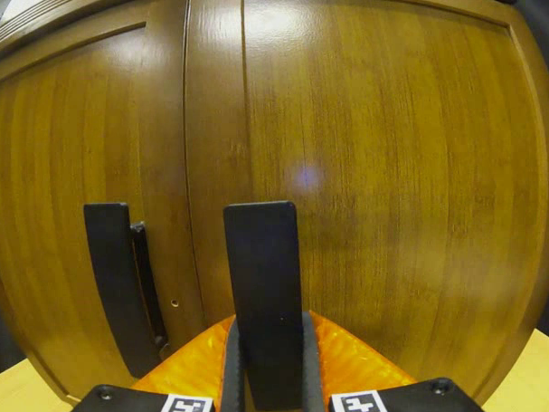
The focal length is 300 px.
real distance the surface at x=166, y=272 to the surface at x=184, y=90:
14 centimetres
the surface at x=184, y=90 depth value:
16 centimetres
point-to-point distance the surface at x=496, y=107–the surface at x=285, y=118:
16 centimetres
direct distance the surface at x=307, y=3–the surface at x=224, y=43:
7 centimetres
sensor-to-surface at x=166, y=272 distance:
18 centimetres
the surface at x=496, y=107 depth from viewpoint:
16 centimetres
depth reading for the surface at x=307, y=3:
15 centimetres
